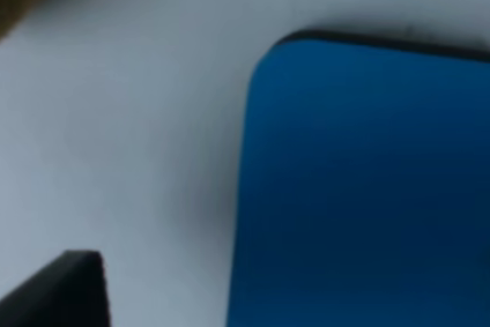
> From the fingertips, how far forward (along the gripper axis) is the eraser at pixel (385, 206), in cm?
The forward offset of the eraser at pixel (385, 206) from the gripper's fingertips along the gripper's pointing direction is 2.1 centimeters.
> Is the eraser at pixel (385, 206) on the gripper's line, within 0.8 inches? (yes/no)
yes
